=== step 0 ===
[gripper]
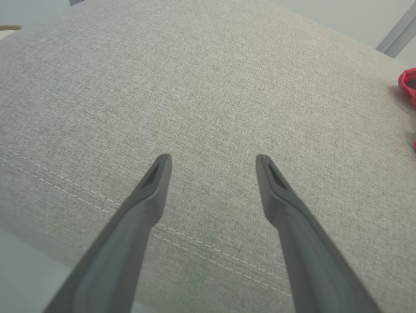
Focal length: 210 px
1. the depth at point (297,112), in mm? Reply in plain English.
It's about 199 mm away.
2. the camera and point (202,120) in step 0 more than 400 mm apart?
No.
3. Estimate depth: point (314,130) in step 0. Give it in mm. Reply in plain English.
192 mm, roughly.
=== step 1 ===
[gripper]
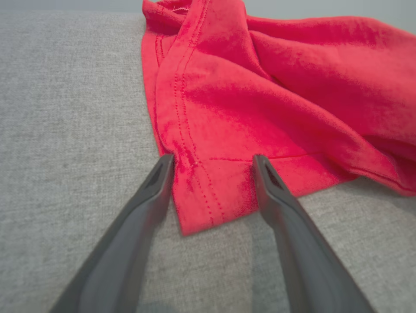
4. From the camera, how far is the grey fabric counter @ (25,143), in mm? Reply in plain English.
That's 99 mm.
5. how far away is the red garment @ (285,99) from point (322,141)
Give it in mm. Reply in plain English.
It's about 32 mm.
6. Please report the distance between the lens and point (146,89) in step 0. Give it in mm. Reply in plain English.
Maybe 177 mm.
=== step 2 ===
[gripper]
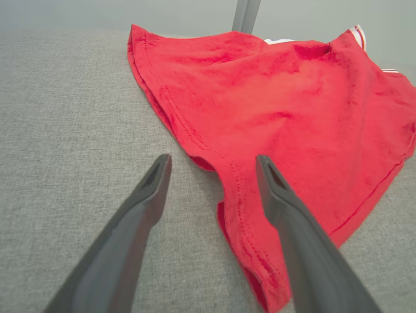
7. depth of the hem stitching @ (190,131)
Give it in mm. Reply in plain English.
Maybe 177 mm.
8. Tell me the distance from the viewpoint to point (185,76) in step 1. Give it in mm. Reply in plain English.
The depth is 143 mm.
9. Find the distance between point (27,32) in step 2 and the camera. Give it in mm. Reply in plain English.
275 mm.
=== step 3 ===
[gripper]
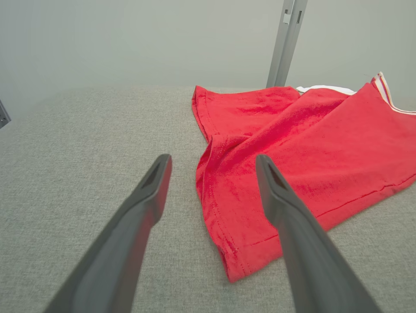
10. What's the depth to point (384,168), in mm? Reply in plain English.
234 mm, roughly.
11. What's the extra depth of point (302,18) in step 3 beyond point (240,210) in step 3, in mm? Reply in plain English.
The gap is 447 mm.
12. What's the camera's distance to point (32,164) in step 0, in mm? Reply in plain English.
146 mm.
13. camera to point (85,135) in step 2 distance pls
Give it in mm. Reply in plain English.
The camera is 165 mm from point (85,135) in step 2.
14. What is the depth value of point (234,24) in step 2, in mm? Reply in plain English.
The camera is 643 mm from point (234,24) in step 2.
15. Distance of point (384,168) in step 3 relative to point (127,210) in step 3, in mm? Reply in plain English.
Somewhere around 278 mm.
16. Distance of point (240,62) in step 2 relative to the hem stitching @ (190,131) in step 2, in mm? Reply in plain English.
~128 mm
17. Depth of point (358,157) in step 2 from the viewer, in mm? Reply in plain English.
Depth: 195 mm.
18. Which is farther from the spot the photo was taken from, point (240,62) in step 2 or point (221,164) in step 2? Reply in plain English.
Point (240,62) in step 2 is more distant.
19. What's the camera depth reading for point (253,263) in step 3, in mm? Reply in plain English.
Estimated at 163 mm.
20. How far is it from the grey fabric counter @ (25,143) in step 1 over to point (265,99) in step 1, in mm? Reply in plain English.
Roughly 127 mm.
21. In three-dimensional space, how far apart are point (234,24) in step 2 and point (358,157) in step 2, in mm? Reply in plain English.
My estimate is 613 mm.
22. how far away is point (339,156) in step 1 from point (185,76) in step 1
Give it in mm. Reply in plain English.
Estimated: 107 mm.
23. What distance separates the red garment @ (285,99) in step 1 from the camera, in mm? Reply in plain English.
I'd estimate 119 mm.
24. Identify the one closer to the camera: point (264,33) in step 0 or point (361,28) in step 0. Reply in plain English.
Point (264,33) in step 0 sits closer.
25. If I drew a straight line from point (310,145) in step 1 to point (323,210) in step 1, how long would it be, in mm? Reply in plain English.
About 38 mm.
